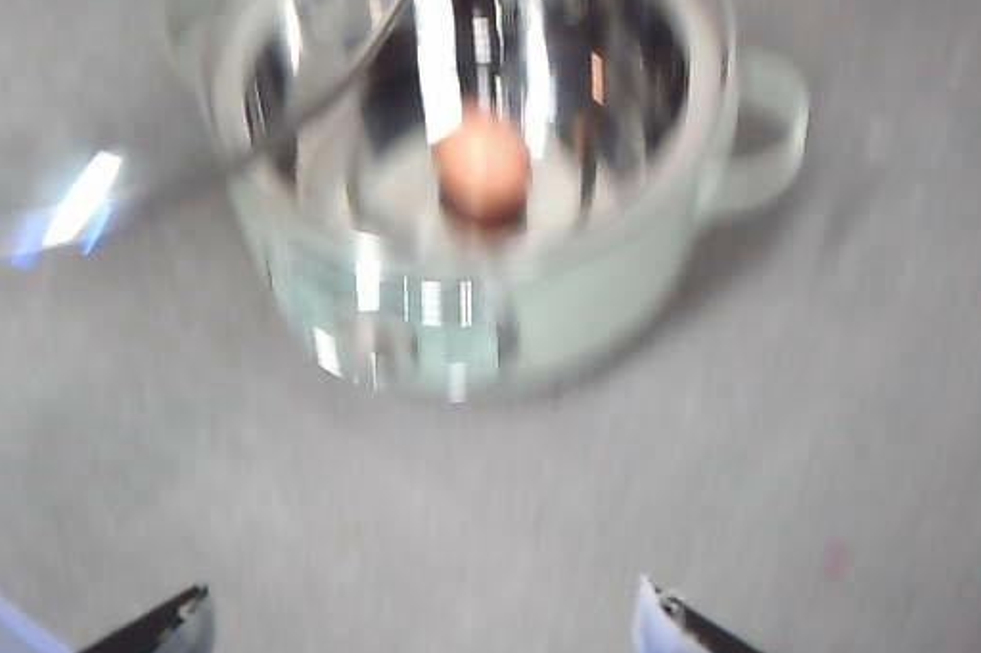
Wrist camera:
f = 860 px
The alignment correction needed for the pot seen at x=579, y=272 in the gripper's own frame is 5.8 cm right and 0.9 cm up.
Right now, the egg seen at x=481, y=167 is 37.7 cm from the gripper tips.
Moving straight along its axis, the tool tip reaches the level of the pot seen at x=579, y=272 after 24.2 cm.
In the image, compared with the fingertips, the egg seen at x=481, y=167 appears higher.
